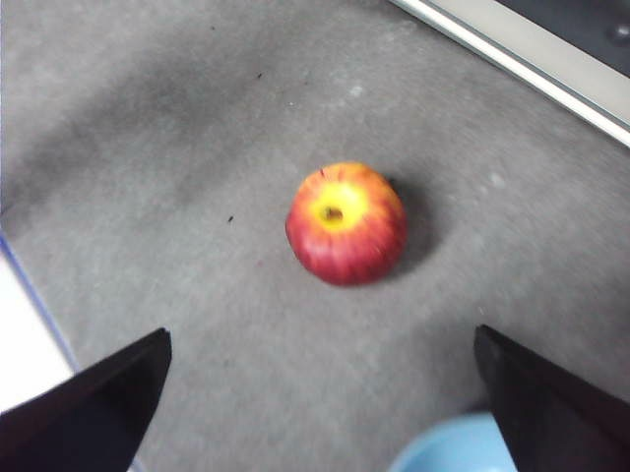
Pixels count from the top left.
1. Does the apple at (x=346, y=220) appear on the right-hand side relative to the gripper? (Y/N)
Y
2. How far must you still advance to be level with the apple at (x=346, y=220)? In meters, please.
0.127 meters
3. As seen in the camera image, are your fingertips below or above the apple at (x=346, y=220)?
below
